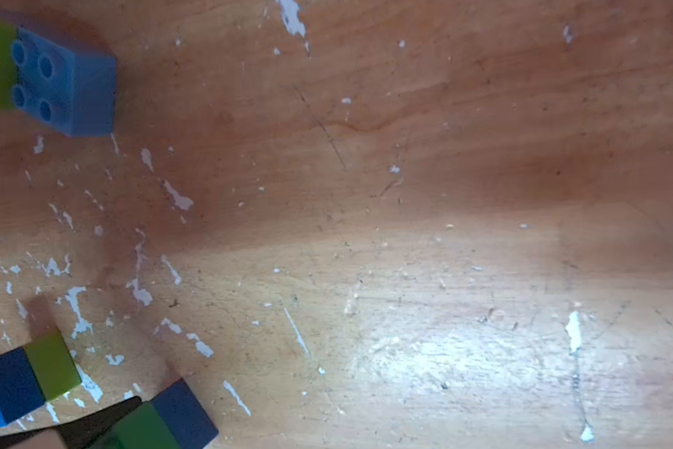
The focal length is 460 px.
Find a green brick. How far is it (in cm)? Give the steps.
Position in the image: (49, 355)
Edge pixels: (40, 337), (65, 392)
Span in the image = sqrt((65 - 40)^2 + (392 - 337)^2) = 60 px
Real span ≈ 3.4 cm
Depth = focal length * real span / span in the image = 460 * 3.4 / 60 = 26.1 cm
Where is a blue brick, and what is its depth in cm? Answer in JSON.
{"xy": [0, 392], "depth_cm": 24.5}
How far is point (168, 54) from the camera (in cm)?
21.3
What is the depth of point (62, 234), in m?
0.268
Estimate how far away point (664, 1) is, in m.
0.136
